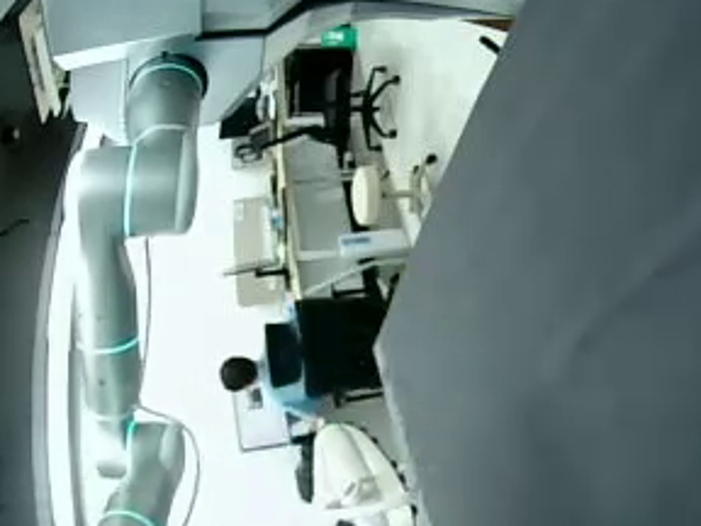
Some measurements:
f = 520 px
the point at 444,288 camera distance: 32.7 inches.
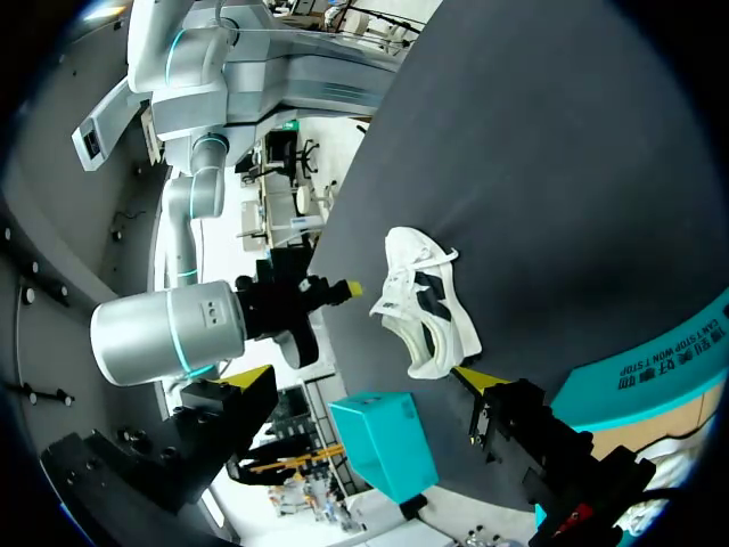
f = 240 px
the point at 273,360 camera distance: 118.1 inches.
